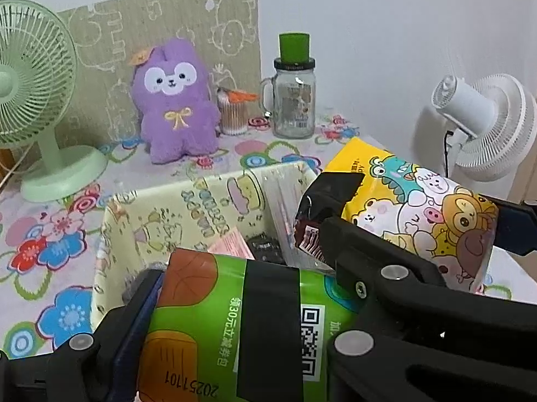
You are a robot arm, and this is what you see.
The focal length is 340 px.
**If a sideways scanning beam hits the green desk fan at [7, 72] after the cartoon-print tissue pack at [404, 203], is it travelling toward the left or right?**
left

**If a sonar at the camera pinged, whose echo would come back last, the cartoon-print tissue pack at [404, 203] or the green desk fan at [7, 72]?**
the green desk fan

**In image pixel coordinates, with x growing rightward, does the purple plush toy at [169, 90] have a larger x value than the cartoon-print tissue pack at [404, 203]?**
no

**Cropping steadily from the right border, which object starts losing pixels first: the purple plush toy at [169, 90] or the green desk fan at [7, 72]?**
the purple plush toy

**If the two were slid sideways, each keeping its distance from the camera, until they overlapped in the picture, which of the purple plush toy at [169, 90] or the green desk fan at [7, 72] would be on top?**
the green desk fan

